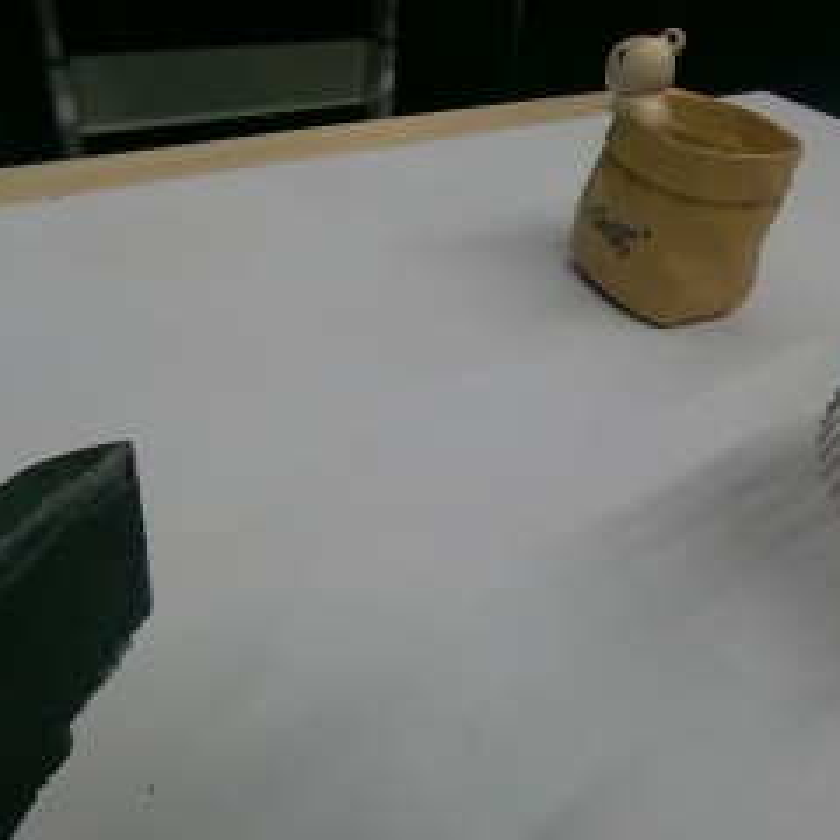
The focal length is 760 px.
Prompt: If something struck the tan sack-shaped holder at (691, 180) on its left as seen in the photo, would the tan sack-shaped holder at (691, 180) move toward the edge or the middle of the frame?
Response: the edge

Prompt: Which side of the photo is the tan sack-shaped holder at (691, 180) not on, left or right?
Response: left

